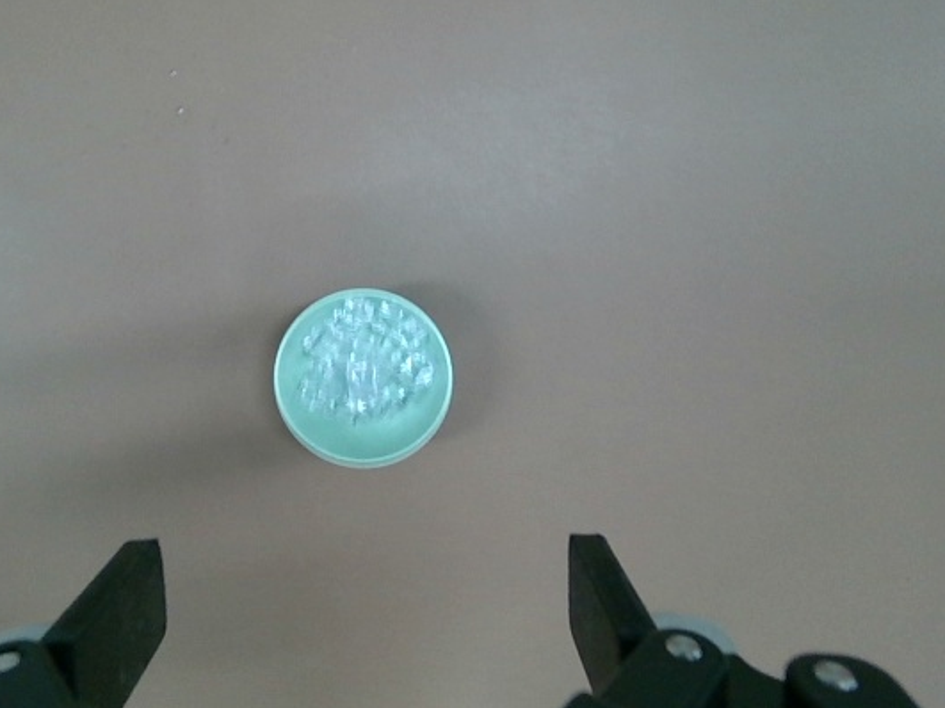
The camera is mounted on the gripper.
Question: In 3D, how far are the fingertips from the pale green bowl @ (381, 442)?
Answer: approximately 38.5 cm

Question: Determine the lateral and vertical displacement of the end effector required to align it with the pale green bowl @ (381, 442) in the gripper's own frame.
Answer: left: 0.9 cm, then down: 9.8 cm

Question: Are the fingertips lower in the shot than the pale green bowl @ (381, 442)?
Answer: yes

